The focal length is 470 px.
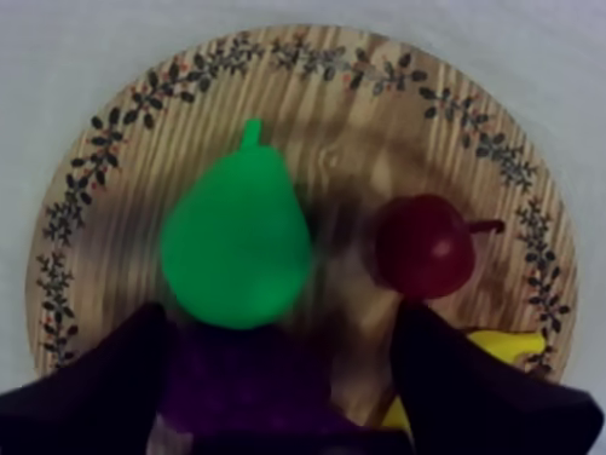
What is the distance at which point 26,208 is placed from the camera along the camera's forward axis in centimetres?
24.7

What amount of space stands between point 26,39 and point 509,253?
0.321m

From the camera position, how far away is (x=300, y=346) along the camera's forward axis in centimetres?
22.6

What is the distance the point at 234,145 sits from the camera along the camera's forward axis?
0.796 feet

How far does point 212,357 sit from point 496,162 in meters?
0.182

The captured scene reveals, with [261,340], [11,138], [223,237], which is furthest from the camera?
[11,138]

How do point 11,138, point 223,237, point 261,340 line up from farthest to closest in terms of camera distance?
point 11,138
point 261,340
point 223,237

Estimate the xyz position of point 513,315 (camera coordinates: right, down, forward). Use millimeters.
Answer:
(125, 51, 254)

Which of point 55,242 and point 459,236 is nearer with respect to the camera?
point 459,236

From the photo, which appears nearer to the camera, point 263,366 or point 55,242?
point 263,366

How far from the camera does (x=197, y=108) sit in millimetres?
237

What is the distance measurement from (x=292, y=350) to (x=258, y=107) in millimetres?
125

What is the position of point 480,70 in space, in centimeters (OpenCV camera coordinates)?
(10.5, -9.1, 24.9)

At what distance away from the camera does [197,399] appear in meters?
0.206

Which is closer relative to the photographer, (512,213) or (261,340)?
(261,340)

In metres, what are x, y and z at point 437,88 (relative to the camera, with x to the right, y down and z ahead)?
(0.074, -0.075, 0.240)

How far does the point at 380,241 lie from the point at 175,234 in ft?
0.323

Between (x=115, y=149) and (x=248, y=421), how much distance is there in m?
0.156

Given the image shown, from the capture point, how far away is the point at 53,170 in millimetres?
246

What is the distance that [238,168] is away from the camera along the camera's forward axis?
203 mm

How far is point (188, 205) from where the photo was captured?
197mm

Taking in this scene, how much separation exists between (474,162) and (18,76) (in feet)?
0.909

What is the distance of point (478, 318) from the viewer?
0.256 meters
